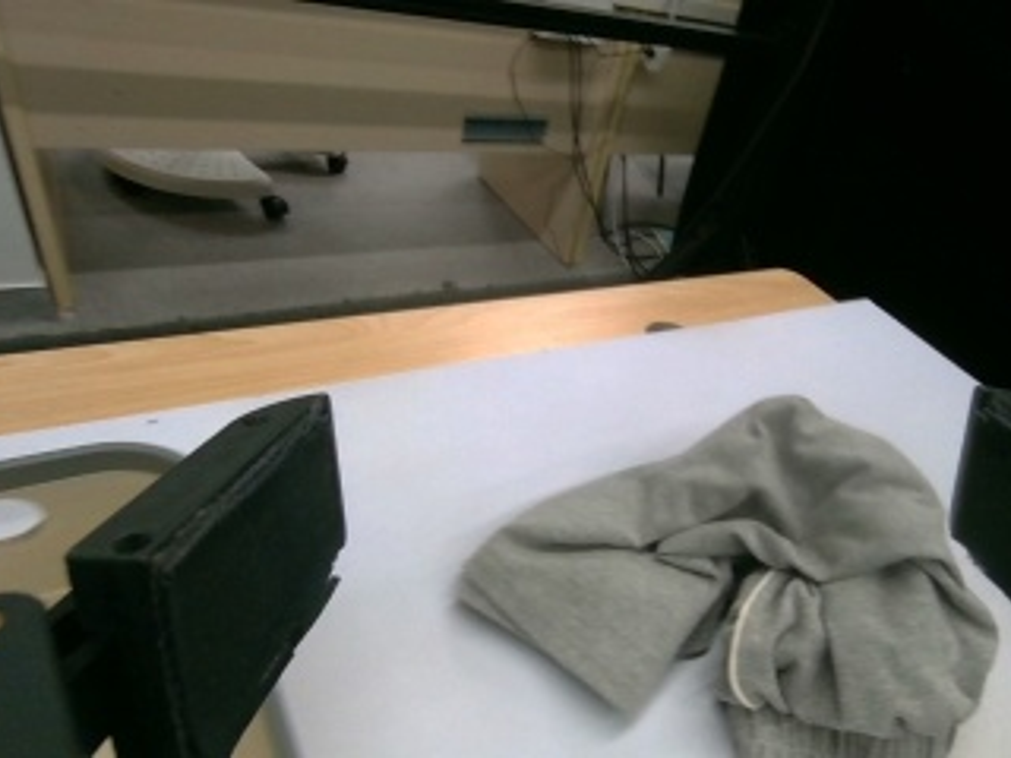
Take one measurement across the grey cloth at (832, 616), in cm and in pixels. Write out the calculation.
Real span ~ 20.5 cm
Endpoints: (582, 486), (980, 693)
Apparent span = sqrt((980 - 582)**2 + (693 - 486)**2) = 449 px
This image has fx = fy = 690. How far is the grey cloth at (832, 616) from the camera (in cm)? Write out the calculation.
Depth = focal length * real span / apparent span = 690 * 20.5 / 449 = 31.5 cm
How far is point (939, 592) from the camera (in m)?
0.30
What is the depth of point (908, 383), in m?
0.61
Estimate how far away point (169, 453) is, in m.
0.26
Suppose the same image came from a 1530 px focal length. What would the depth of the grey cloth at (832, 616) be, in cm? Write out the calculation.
Depth = focal length * real span / apparent span = 1530 * 20.5 / 449 = 69.9 cm
